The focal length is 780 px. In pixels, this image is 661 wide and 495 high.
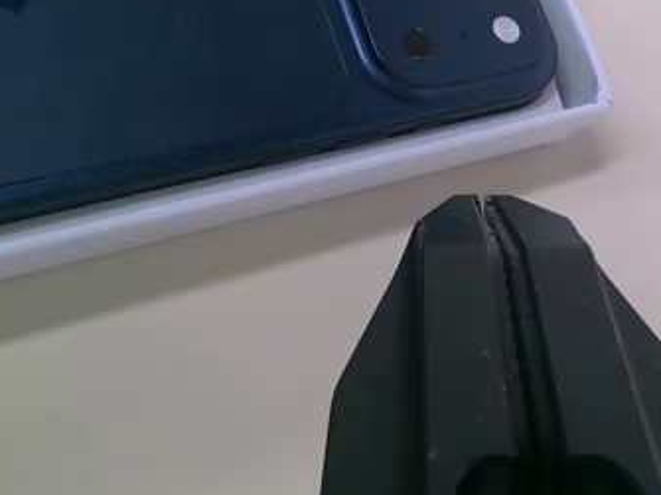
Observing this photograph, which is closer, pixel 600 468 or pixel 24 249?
pixel 600 468

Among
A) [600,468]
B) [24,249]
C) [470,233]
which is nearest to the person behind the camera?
[600,468]

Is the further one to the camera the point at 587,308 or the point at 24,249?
the point at 24,249

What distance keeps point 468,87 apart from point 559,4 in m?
0.039

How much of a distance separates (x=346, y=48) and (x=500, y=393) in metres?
0.107

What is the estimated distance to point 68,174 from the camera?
136 mm

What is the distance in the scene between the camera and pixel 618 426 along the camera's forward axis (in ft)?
0.197

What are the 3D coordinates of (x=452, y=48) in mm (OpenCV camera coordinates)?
(26, -42, 161)

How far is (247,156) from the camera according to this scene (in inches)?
5.72

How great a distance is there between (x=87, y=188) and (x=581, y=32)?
0.373 feet

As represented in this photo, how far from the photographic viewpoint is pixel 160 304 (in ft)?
0.481

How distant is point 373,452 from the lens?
63 mm

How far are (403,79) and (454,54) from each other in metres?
0.014

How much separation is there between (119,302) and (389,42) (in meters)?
0.073

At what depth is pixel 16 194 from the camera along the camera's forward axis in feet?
0.436

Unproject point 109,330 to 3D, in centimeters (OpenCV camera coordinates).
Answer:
(-3.8, 1.4, 14.4)

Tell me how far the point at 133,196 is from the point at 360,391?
0.085m

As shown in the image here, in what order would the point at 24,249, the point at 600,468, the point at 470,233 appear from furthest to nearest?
the point at 24,249 > the point at 470,233 > the point at 600,468

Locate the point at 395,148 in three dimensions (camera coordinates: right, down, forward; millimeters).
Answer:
(13, -20, 156)

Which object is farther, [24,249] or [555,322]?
[24,249]

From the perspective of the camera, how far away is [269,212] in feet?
0.506

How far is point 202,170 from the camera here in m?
0.143

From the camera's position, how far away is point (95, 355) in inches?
5.60
